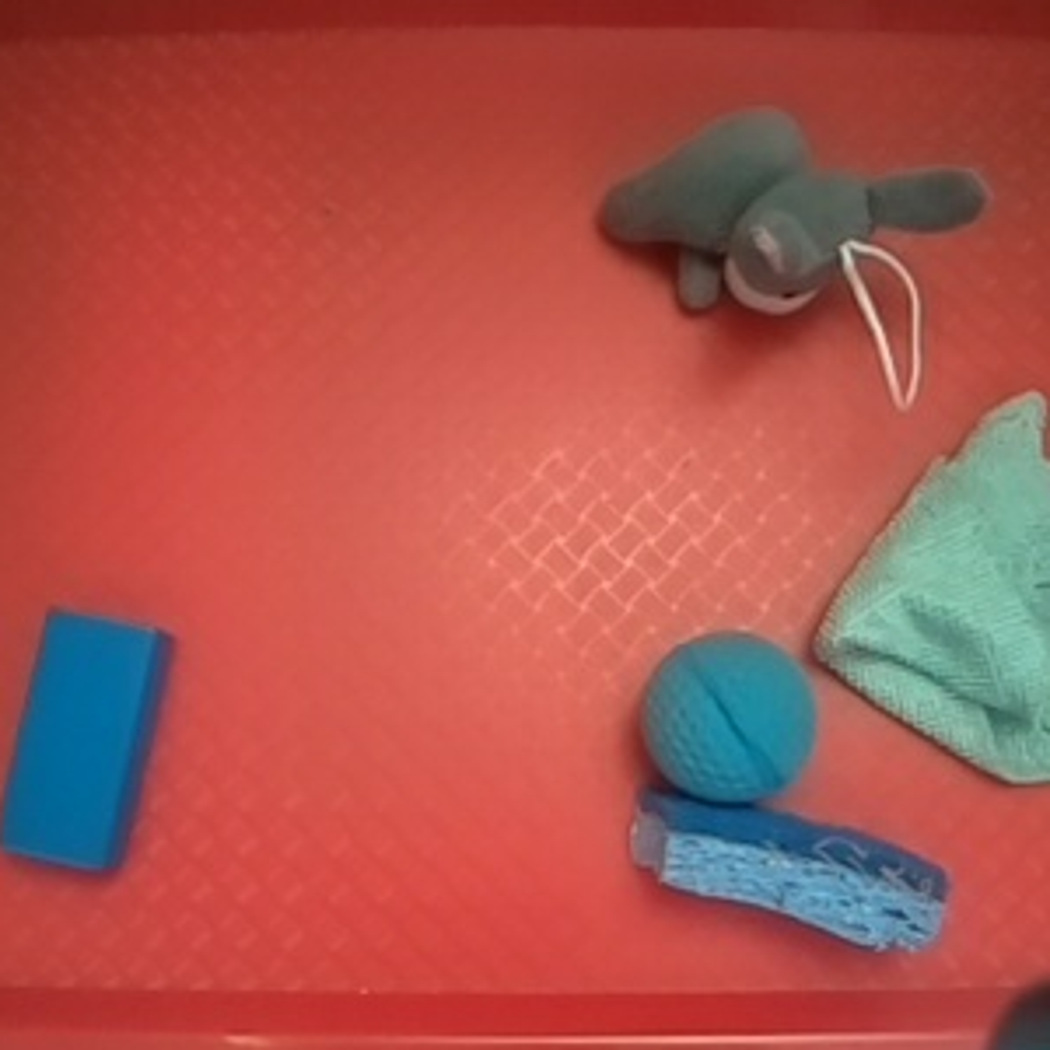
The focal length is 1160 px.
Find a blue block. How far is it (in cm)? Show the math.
Position in the image: (89, 740)
Endpoints: (55, 867), (111, 621)
Size in the image = √((111 - 55)² + (867 - 621)²) = 252 px
True size ≈ 6.2 cm
Distance from the camera = focal length · true size / size in the image = 1160 · 6.2 / 252 = 28.5 cm
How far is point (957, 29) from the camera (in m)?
0.328
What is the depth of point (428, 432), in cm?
30.7
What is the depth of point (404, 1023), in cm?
28.2
